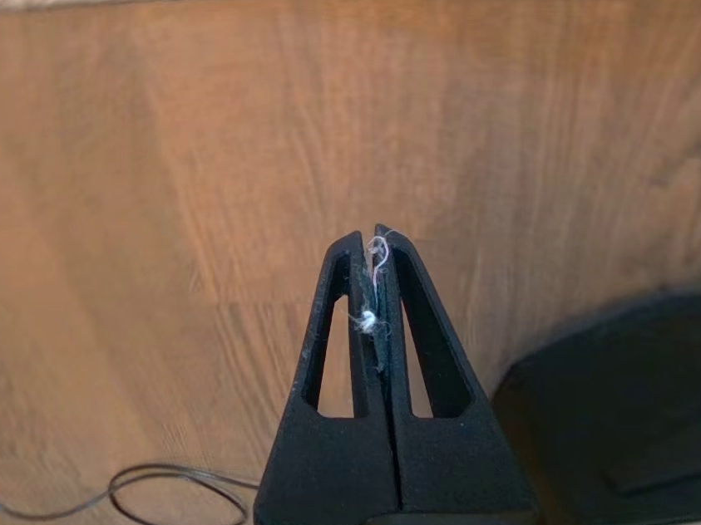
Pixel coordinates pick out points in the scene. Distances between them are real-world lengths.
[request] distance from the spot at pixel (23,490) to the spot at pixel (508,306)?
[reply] I'd say 0.790 m.
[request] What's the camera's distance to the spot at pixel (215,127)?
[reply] Looks like 0.409 m.
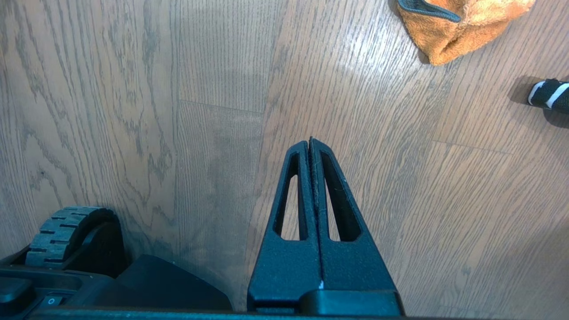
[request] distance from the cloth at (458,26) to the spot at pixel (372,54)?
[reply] I'd say 0.101 m.
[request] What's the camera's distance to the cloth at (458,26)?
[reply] Looks like 0.328 m.
